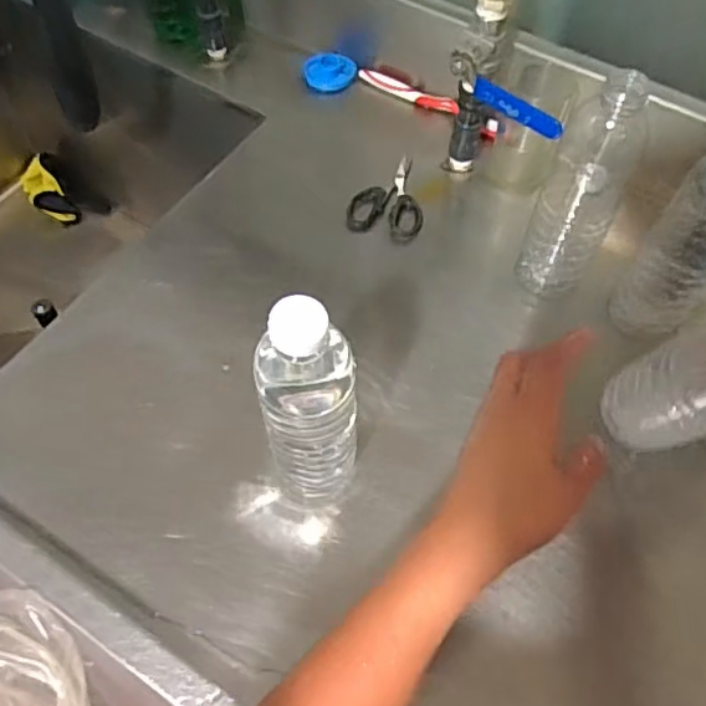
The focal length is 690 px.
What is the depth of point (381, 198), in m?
0.678
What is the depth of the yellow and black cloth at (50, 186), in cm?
112.6
